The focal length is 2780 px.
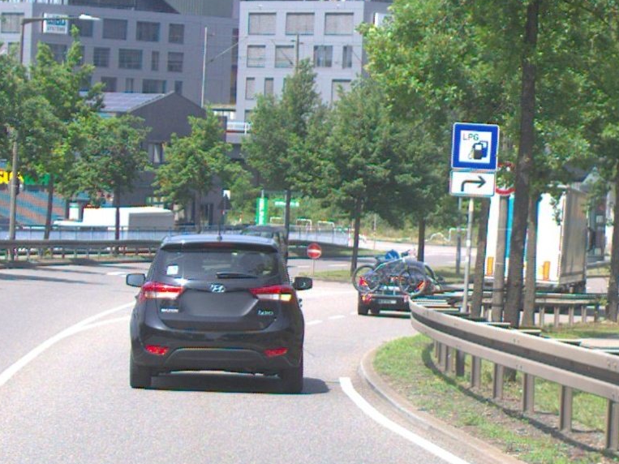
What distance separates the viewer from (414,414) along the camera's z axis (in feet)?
80.7

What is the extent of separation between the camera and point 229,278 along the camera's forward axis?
89.5 ft

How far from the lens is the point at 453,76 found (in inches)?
1575

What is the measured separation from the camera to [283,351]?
88.9 feet

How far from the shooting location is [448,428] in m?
22.7

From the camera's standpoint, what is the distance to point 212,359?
27064 millimetres

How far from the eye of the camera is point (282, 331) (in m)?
27.1

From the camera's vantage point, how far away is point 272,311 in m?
27.0
